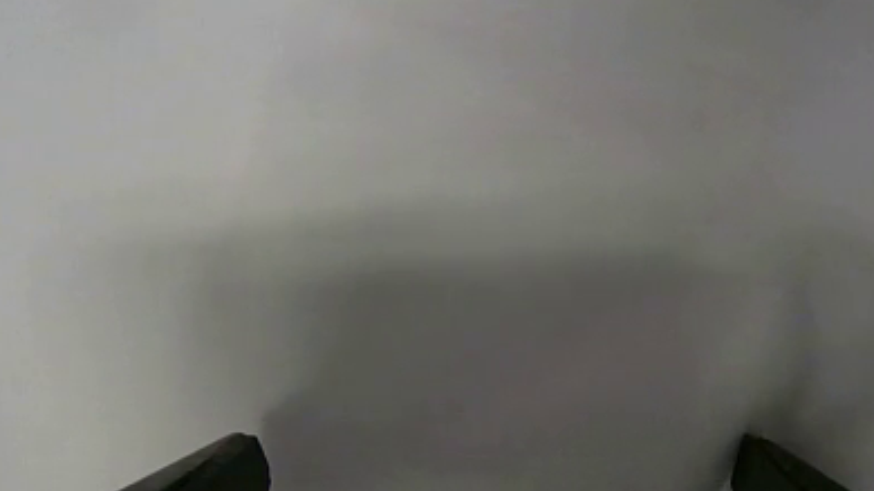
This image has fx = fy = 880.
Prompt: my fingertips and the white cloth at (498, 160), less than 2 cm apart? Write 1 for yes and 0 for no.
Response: 0

